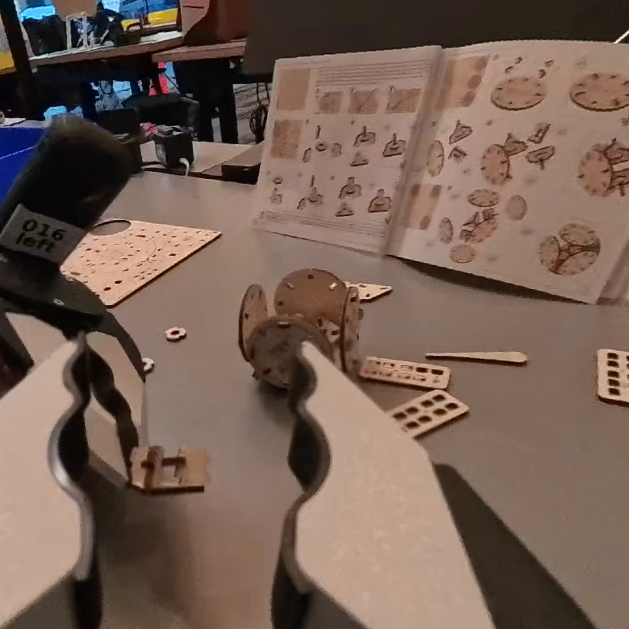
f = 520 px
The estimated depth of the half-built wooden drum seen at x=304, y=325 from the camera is 31 cm.
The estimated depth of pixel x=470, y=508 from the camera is 9 cm.
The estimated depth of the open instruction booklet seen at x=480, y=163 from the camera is 48 cm.
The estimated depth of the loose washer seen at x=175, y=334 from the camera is 42 cm.
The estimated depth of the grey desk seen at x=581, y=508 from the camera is 27 cm.
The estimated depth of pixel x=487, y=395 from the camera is 35 cm.
